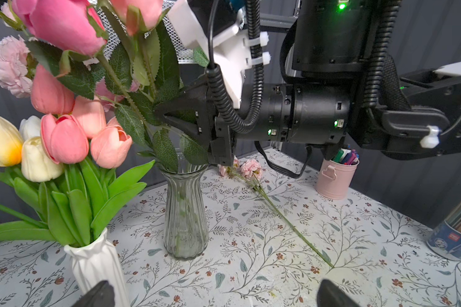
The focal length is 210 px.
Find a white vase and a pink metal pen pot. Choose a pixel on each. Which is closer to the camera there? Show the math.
White vase: pixel (94, 259), depth ≈ 27.4 cm
Pink metal pen pot: pixel (334, 177), depth ≈ 61.8 cm
Compare the depths: 27.4 < 61.8
Answer: white vase
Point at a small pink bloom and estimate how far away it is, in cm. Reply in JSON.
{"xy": [9, 53], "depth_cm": 25.9}
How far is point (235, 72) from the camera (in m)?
0.186
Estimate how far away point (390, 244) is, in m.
0.512
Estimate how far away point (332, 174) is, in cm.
61.8
